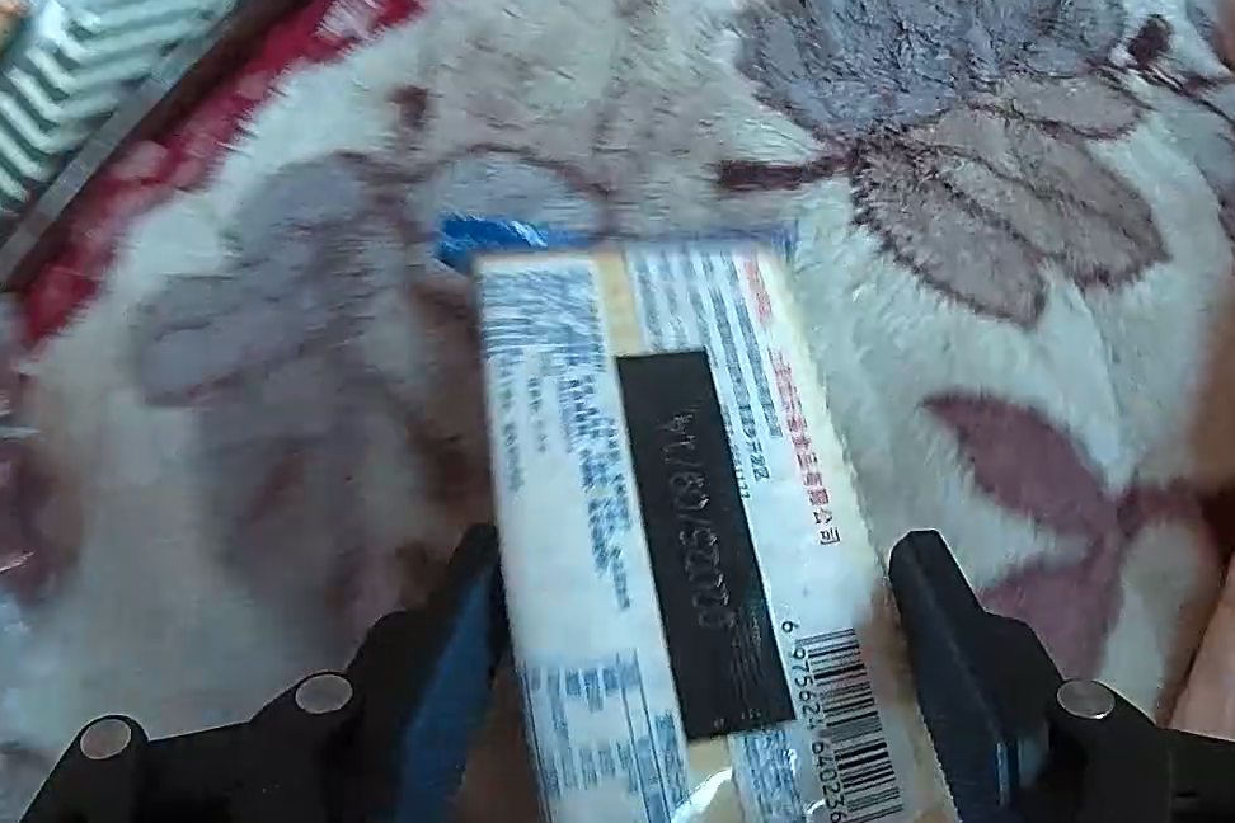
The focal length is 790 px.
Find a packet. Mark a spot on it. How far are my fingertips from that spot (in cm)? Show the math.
Where the fingertips would meet: at (705, 578), depth ~ 12.9 cm
Packet: at (699, 584), depth ~ 9.7 cm
Ahead = object depth - fingertip depth = 9.7 - 12.9 = -3.2 cm
Right of the fingertips ~ -0.1 cm
Down from the fingertips ~ -0.8 cm
Distance = sqrt(ahead**2 + right**2 + down**2) = sqrt((-3.2)**2 + (-0.1)**2 + (-0.8)**2) = 3.3 cm
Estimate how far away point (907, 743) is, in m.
0.087
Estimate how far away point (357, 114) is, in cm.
19.7
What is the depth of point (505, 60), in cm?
19.6
